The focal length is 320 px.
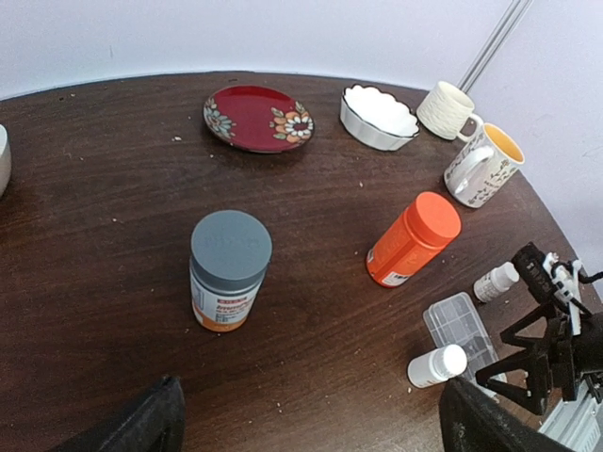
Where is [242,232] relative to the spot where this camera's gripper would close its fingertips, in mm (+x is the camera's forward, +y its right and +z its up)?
(106, -44, 55)

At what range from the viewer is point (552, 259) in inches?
9.11

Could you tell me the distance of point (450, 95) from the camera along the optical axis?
0.567m

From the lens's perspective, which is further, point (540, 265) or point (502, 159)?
point (502, 159)

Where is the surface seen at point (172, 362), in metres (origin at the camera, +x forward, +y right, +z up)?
(0.234, -0.115, -0.106)

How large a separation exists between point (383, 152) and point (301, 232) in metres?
0.229

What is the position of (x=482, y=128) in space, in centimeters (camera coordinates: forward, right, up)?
(40.9, 25.9, 16.1)

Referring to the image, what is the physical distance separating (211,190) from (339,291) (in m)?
0.180

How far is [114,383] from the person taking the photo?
20.7 cm

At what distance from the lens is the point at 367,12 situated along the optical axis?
0.515 metres

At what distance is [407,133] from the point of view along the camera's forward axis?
1.609 ft

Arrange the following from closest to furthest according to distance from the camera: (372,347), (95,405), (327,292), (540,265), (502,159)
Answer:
(95,405)
(540,265)
(372,347)
(327,292)
(502,159)

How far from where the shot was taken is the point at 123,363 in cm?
21.9

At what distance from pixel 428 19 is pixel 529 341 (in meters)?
0.668

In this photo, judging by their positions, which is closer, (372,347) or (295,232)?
(372,347)

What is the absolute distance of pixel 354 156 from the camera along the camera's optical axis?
45.7 centimetres

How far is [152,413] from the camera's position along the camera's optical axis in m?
0.075

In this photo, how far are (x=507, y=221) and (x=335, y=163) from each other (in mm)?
342

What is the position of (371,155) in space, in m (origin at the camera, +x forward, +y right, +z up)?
(0.473, 0.095, 0.123)

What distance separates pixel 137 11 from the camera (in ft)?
1.170

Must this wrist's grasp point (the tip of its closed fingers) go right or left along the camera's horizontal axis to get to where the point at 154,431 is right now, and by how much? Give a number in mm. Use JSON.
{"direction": "left", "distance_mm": 49}

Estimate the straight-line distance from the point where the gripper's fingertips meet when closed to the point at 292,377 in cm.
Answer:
18.2

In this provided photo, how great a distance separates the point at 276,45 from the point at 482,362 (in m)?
0.605

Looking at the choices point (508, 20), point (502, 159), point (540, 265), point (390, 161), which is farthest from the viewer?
point (508, 20)

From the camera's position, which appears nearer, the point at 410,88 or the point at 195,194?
the point at 195,194

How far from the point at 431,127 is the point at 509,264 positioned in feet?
1.130

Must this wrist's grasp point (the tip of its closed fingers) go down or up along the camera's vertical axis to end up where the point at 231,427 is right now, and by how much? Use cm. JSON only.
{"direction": "down", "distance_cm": 10.2}
